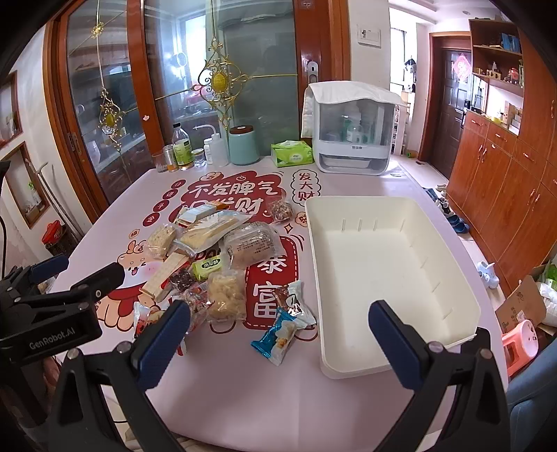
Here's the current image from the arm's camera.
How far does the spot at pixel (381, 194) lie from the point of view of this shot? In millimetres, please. 564
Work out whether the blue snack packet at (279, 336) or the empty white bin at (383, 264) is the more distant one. empty white bin
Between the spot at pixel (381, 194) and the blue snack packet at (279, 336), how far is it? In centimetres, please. 49.5
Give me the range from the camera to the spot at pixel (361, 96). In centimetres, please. 46.8
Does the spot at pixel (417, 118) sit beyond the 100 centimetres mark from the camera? yes
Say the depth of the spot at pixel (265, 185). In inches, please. 24.7
